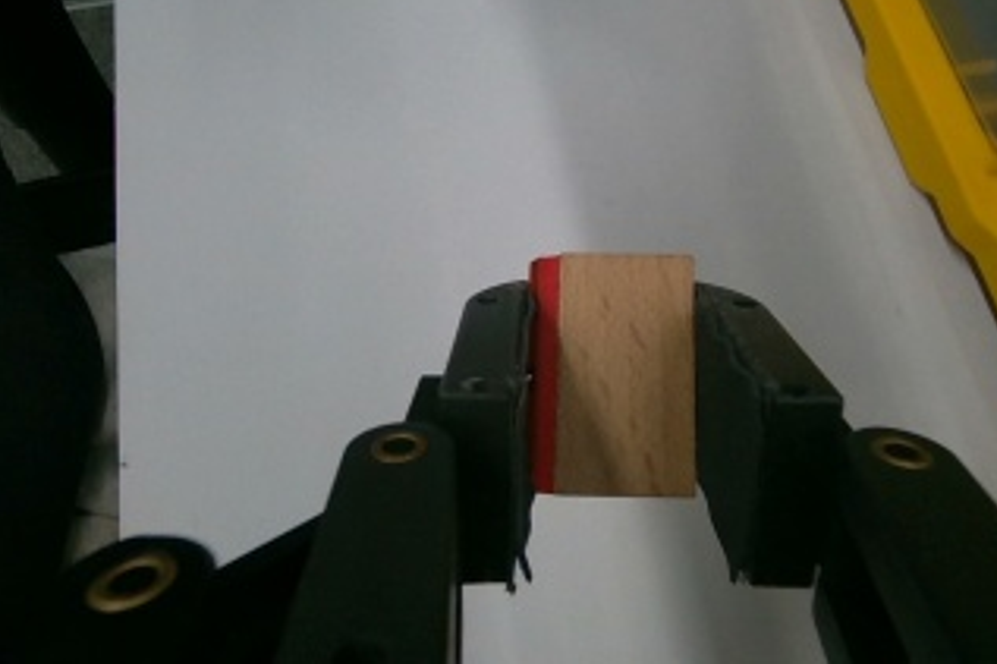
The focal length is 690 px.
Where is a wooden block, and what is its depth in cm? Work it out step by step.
Location: (627, 372)
Endpoints: (611, 255), (614, 495)
Size in pixels = √((614 − 611)² + (495 − 255)²) = 240 px
Actual size ≈ 2.8 cm
Distance from the camera = focal length × actual size / size in pixels = 690 × 2.8 / 240 = 8.0 cm
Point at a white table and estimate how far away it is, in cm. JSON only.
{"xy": [347, 111], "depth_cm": 25.8}
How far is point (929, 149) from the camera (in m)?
0.233
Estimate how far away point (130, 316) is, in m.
0.231
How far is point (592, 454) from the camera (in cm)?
8.0
